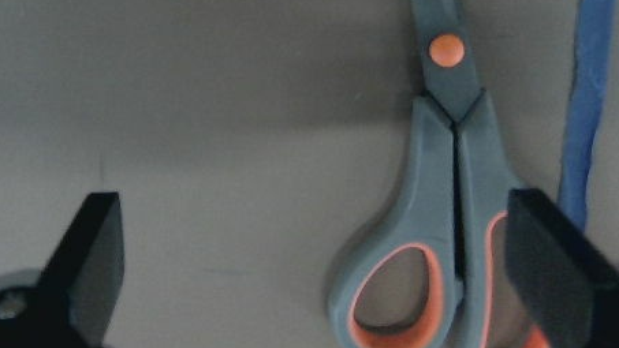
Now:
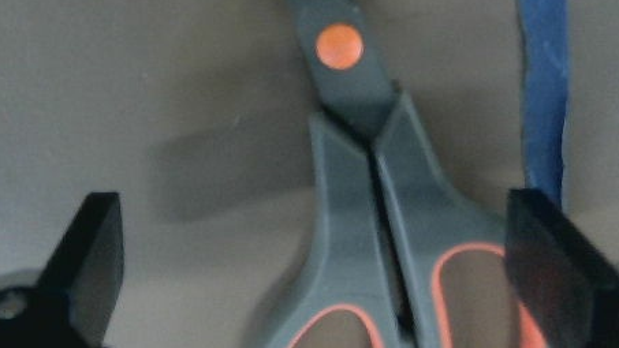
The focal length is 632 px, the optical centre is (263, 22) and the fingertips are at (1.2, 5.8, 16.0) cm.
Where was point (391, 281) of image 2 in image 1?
[456, 232]
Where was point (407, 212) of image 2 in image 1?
[475, 180]
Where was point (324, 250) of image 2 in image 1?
[410, 198]
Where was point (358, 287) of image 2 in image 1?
[431, 232]
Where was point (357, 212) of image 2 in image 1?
[439, 173]
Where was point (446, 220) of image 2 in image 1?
[501, 191]
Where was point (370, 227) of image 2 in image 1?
[447, 187]
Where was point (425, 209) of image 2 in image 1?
[488, 180]
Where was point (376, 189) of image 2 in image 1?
[455, 160]
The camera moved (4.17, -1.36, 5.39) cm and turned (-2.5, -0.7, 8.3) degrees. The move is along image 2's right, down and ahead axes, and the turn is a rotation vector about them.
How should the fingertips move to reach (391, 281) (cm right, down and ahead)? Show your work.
In image 1: (456, 232)
Lens distortion: small
With the camera's turn undone = (456, 232) rotated by (2.5, 0.7, -8.3) degrees = (488, 173)
Shift in y = 173 - 281 = -108 px
Pixels from centre = 173 - 22 = 151 px
Depth = (focal length · move down - pixels from centre · move ahead) / shift = (632 · (-1.36) - 151 · 5.39) / (-108) = (-859.52 - 813.89) / (-108) = -1673.41 / (-108) = 15.5 cm
Right of the camera = (x - centre x) · depth / focal length = (391 - 263) · 15.5 / 632 = 3.1 cm
Down from the camera = (y - centre y) · depth / focal length = (281 - 22) · 15.5 / 632 = 6.4 cm
Offset = (right, down, depth) - fingertips = (3.1, 6.4, 15.5) - (1.2, 5.8, 16.0) = (1.9, 0.6, -0.5) cm
Between the fingers? yes
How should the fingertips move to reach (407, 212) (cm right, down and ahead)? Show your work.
In image 1: (475, 180)
Lens distortion: small
With the camera's turn undone = (475, 180) rotated by (2.5, 0.7, -8.3) degrees = (500, 119)
Shift in x = 500 - 407 = 93 px
Pixels from centre = 500 - 263 = 237 px
Depth = (focal length · move right - pixels from centre · move ahead) / shift = (632 · 4.17 - 237 · 5.39) / 93 = (2635.44 - 1277.43) / 93 = 1358.01 / 93 = 14.6 cm
Right of the camera = (x - centre x) · depth / focal length = (407 - 263) · 14.6 / 632 = 3.3 cm
Down from the camera = (y - centre y) · depth / focal length = (212 - 22) · 14.6 / 632 = 4.4 cm
Offset = (right, down, depth) - fingertips = (3.3, 4.4, 14.6) - (1.2, 5.8, 16.0) = (2.1, -1.4, -1.4) cm
Between the fingers? maybe
